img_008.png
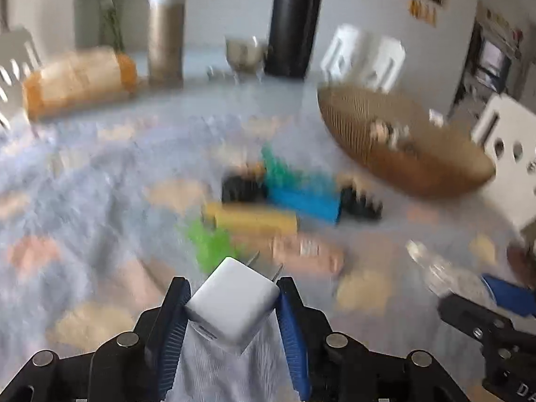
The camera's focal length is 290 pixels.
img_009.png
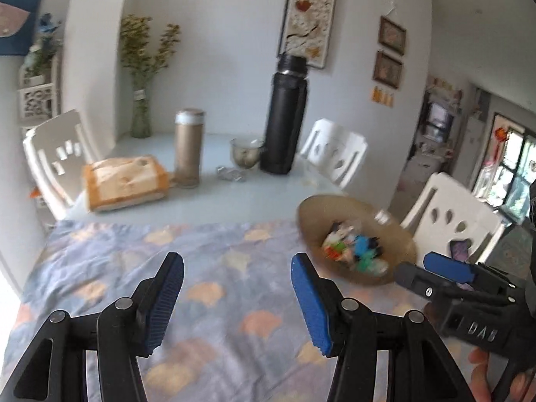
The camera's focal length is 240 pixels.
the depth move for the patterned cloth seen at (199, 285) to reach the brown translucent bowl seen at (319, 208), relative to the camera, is farther
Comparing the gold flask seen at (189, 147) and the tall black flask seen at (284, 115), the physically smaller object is the gold flask.
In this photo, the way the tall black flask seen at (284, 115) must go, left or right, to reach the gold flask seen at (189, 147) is left.
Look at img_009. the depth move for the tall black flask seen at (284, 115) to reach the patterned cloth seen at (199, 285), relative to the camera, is closer
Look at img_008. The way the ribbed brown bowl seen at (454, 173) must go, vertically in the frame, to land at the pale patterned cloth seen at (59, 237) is down.
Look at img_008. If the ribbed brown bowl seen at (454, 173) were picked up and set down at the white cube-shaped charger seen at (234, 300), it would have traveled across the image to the left.
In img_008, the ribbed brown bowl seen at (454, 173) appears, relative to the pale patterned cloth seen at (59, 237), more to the right.
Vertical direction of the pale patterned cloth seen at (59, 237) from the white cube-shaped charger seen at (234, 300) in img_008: up
